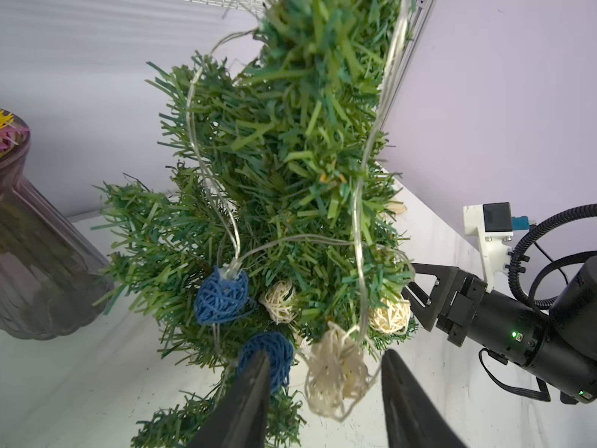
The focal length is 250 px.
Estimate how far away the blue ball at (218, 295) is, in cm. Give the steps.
True span ≈ 2.5 cm
Endpoints: (196, 296), (247, 294)
Span in the image = √((247 - 196)² + (296 - 294)²) = 51 px
Distance from the camera = focal length × true span / span in the image = 250 × 2.5 / 51 = 12.3 cm
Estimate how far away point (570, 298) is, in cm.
20.9
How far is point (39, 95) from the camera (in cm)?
30.3
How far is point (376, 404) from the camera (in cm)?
33.3
